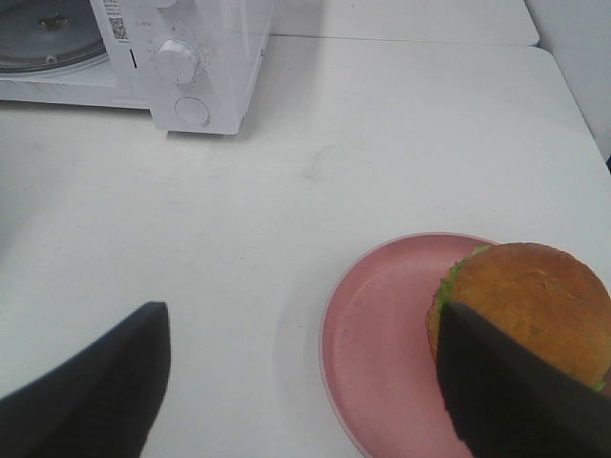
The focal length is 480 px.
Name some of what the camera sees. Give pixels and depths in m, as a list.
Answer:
- round pink plate [378,335]: 0.376 m
- burger [525,296]: 0.299 m

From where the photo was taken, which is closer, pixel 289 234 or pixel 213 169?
pixel 289 234

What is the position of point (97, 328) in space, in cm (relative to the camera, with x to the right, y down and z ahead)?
(-16.8, 9.5, 38.9)

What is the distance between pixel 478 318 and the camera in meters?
0.109

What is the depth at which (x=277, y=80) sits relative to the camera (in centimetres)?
62.1

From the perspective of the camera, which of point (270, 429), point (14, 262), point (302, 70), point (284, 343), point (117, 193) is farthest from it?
point (302, 70)

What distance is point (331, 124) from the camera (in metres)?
0.562

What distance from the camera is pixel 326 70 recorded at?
63.6cm

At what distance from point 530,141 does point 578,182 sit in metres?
0.070

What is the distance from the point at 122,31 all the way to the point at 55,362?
0.963ft

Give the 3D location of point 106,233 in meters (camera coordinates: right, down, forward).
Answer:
(-0.189, 0.021, 0.454)

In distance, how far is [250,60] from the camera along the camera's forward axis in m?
0.556

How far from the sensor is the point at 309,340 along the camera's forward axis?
1.255 feet

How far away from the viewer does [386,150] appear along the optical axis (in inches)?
20.93

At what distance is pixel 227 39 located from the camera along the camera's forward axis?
45.0 cm

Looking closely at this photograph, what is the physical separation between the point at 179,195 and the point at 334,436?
0.901 feet

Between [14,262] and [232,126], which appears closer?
[14,262]

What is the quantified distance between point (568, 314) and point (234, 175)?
0.334 m
